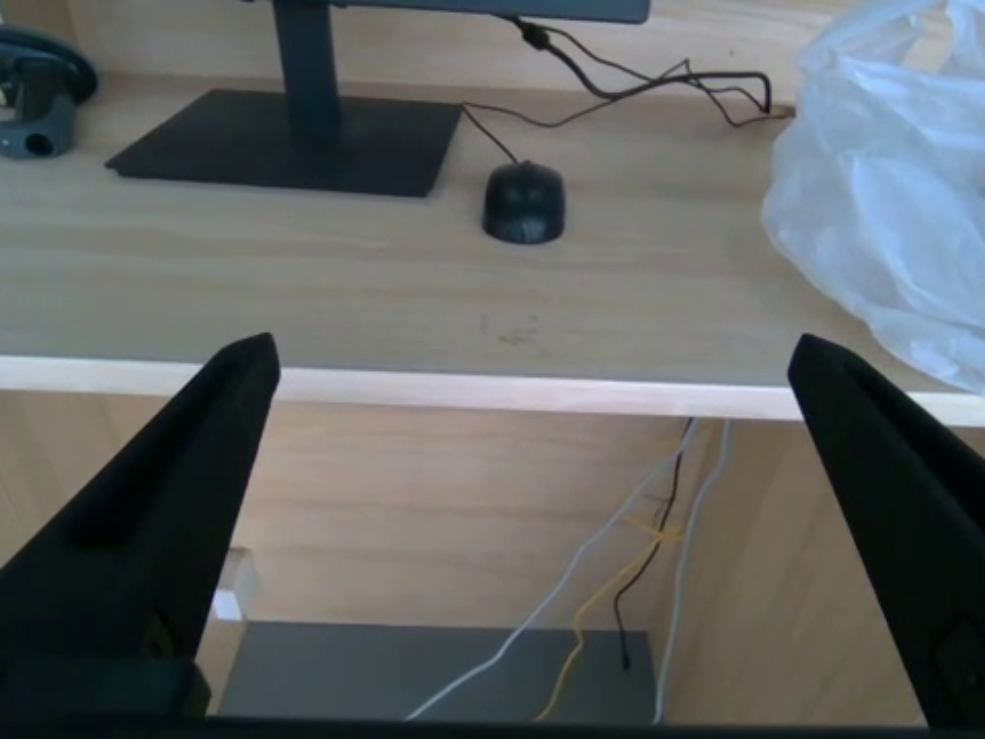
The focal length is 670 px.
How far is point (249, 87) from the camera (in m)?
0.661
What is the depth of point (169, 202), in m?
0.446
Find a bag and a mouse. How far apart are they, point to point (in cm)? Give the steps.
Bag: pixel (957, 198), depth: about 30.1 cm
Mouse: pixel (524, 185), depth: about 42.8 cm
Offset in the image plane: about 19.4 cm
Depth offset = 42.8 - 30.1 = 12.7 cm
Total distance = sqrt(offset in the image plane^2 + depth offset^2) = sqrt(19.4^2 + 12.7^2) = 23.2 cm
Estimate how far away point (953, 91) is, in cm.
46.1
